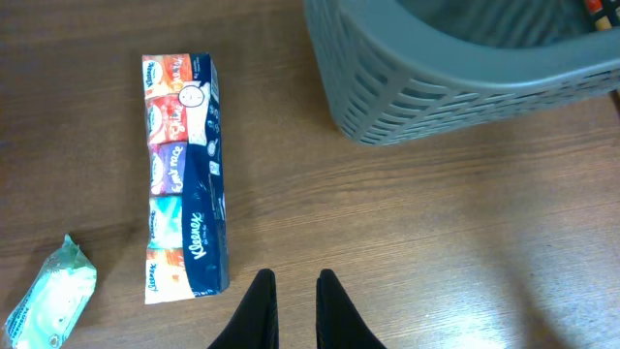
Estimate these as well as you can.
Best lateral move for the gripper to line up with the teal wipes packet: left.
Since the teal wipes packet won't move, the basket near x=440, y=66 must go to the left in the image to meet it.
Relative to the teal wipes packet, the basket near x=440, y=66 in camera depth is closer.
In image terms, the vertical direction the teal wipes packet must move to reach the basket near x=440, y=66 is up.
